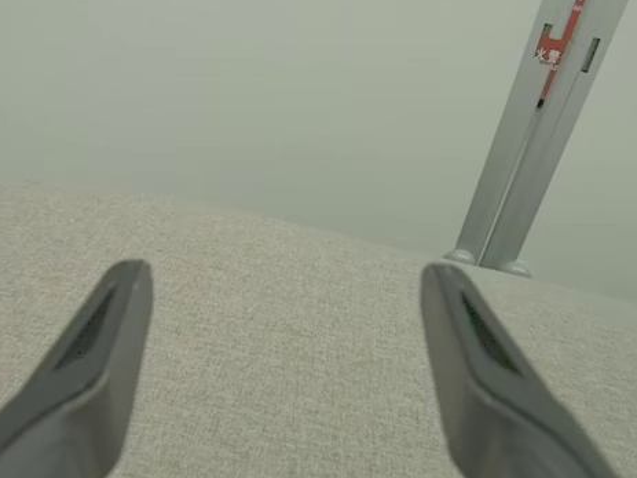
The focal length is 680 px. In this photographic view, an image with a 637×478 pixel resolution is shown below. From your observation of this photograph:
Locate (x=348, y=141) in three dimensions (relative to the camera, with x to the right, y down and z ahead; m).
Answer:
(0.033, -0.111, 0.770)

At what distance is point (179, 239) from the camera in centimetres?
42.7

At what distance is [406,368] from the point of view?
0.347 meters

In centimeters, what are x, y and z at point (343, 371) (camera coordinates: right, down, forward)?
(1.2, 6.6, 33.4)

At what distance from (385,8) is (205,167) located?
0.271 m

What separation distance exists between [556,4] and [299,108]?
0.281 m

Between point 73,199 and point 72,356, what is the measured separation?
0.399m

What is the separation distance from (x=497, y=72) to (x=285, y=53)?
8.86 inches

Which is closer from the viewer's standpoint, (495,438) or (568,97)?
(495,438)

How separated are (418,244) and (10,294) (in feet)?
1.814

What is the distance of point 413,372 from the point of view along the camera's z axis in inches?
13.56

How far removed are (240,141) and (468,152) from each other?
0.259 metres

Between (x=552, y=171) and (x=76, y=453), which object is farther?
(x=552, y=171)

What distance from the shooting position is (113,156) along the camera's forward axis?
31.49 inches

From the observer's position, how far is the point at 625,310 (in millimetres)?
480

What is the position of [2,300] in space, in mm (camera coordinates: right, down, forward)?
(-163, 32, 333)

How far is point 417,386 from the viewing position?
0.334m

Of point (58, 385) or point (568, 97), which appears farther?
point (568, 97)

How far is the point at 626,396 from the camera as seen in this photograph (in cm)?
37.0

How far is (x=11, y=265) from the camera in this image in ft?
1.200

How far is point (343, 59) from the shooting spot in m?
0.731
